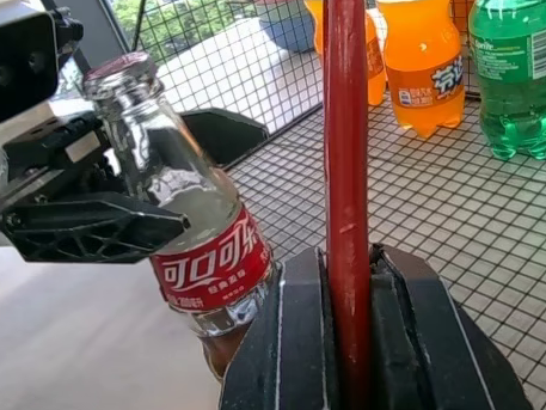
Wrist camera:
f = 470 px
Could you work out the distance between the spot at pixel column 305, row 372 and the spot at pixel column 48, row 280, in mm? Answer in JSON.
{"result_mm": 406}
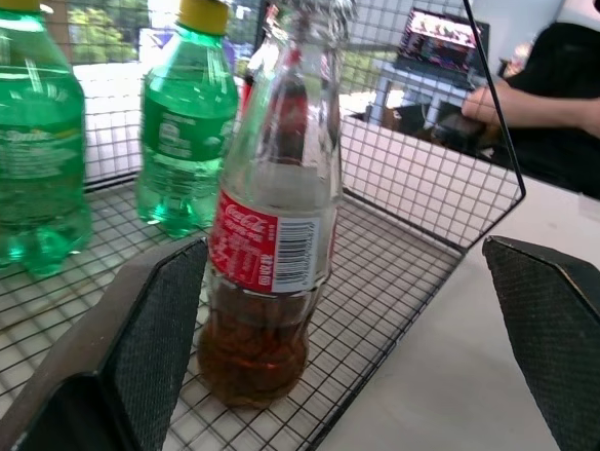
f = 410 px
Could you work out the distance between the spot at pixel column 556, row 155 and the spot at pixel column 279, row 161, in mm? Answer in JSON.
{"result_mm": 932}
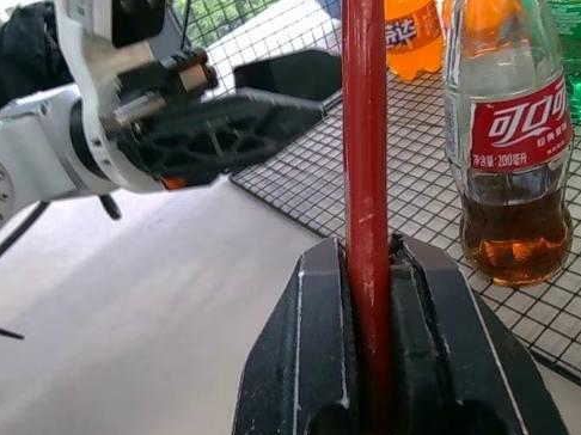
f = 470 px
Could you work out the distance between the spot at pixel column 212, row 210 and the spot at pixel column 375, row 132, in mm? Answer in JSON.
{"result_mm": 342}
